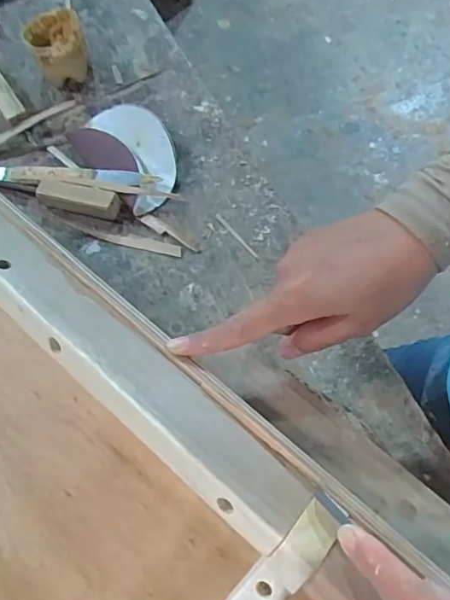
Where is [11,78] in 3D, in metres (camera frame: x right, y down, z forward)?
(-0.224, -0.233, 0.553)

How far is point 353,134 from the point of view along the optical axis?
157.4cm

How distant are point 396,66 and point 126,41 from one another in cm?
137.5

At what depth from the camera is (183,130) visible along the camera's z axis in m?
0.513

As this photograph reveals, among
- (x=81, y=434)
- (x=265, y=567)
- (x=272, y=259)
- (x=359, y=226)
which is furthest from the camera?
(x=272, y=259)

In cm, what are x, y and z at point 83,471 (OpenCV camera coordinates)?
(-9.7, 11.7, 35.5)

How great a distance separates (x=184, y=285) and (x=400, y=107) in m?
1.416

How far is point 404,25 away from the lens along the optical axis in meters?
1.772

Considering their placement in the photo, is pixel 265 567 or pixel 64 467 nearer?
pixel 265 567

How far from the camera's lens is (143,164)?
0.490 metres

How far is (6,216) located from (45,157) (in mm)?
172

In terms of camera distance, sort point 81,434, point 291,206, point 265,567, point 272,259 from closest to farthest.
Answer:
point 265,567 → point 81,434 → point 272,259 → point 291,206

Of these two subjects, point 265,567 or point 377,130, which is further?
point 377,130

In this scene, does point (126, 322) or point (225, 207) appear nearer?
point (126, 322)

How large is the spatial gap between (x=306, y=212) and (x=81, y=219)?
40.93 inches

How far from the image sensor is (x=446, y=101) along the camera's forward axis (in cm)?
158.2

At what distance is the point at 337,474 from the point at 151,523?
0.126 metres

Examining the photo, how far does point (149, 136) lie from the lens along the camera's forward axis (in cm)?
48.9

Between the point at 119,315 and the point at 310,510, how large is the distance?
0.520 feet

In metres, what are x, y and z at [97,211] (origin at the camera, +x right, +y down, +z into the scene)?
(-0.113, -0.079, 0.464)

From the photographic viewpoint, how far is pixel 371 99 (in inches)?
63.53

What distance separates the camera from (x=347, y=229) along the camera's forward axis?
304 mm

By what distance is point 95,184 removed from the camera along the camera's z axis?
1.539 ft
